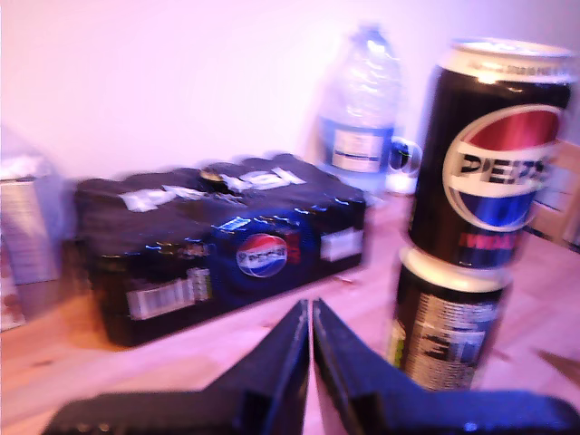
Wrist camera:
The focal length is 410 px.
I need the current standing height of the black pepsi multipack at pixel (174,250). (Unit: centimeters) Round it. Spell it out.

Twelve centimetres

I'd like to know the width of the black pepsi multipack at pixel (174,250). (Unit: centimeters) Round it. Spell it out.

Thirty-seven centimetres

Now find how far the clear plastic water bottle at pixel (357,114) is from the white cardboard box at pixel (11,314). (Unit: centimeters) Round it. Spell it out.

Sixty centimetres

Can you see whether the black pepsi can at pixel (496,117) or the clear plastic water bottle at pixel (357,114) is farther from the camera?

The clear plastic water bottle

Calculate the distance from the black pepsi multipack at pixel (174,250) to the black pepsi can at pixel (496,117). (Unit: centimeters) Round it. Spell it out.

Thirty-six centimetres

